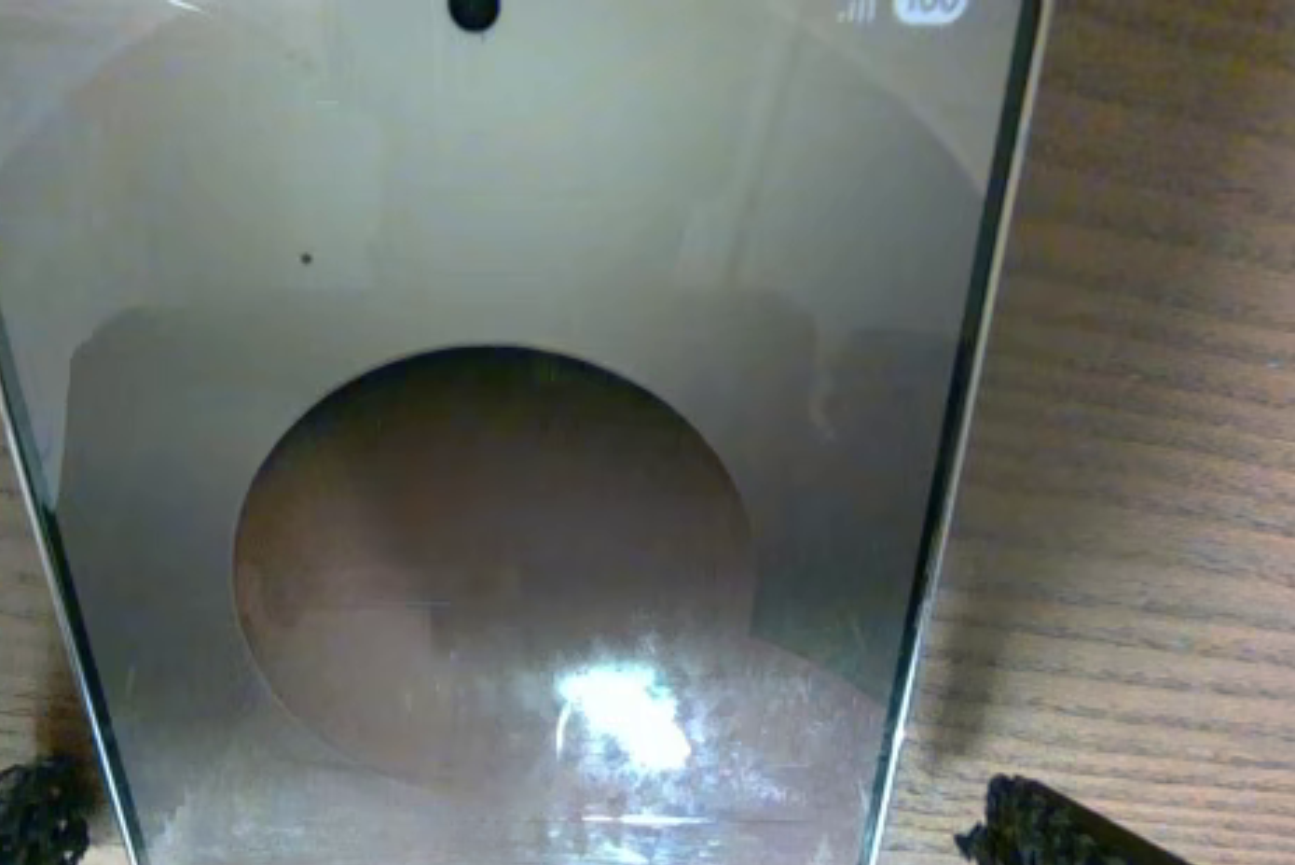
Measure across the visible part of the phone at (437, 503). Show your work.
True span ≈ 8.6 cm
Edges: (29, 503), (949, 503)
Apparent span = 949 − 29 = 920 px
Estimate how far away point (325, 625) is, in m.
0.088
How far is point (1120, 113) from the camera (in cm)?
7.5
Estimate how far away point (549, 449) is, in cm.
8.1
